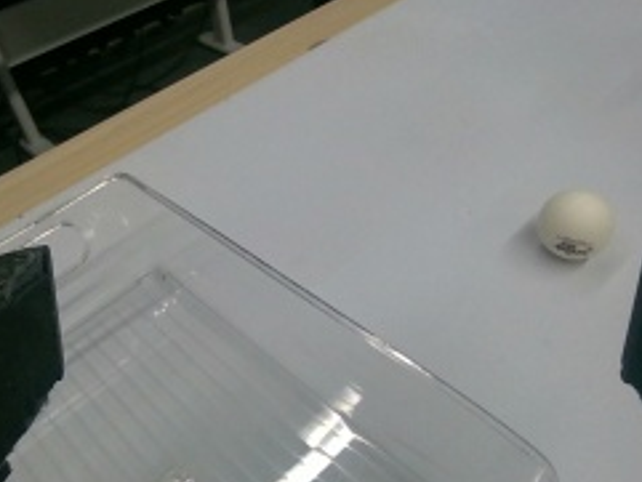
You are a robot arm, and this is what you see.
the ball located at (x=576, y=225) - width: 0.040 m
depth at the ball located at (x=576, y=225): 0.311 m
